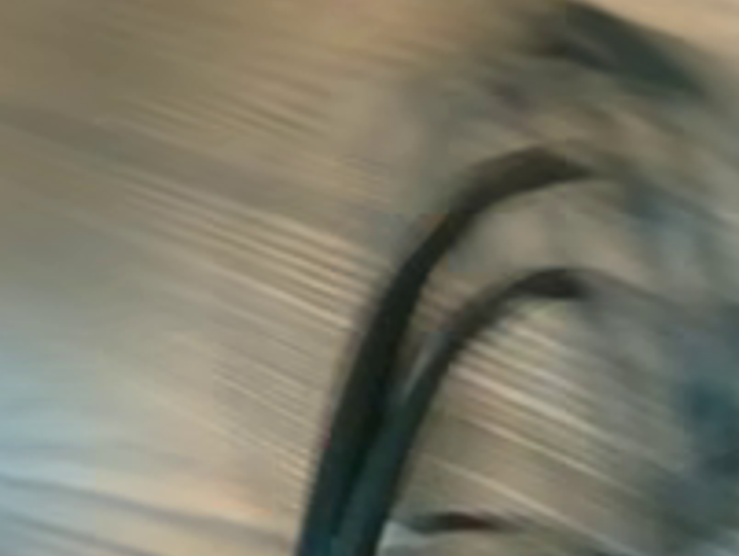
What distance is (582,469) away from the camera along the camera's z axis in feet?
0.887

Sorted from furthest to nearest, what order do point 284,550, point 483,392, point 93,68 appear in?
point 93,68 → point 284,550 → point 483,392

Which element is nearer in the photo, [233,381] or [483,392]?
[483,392]

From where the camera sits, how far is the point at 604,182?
0.262 meters

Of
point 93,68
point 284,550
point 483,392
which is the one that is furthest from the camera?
point 93,68

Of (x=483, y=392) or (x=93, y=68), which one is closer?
(x=483, y=392)

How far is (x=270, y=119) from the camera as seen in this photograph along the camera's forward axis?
1.066 feet

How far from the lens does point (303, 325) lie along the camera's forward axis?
12.72 inches

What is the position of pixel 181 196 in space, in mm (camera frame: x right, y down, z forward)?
(-56, -24, 351)

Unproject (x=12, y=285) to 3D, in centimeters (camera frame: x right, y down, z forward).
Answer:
(-12.5, 0.3, 41.1)

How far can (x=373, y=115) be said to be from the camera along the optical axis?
302 mm

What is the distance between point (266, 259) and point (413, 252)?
0.051 metres

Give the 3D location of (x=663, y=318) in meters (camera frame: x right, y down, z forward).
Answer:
(0.062, 0.009, 0.255)

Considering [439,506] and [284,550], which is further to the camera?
[284,550]

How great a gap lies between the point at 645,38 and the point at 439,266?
2.90 inches

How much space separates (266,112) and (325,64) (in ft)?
0.079

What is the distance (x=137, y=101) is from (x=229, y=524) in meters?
0.130

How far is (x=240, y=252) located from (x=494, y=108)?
92mm

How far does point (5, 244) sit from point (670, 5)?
0.252 m

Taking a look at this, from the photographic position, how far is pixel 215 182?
1.118 ft

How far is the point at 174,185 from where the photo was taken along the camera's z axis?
0.353 metres

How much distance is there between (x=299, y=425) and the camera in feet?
1.072

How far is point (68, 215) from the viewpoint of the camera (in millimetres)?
387
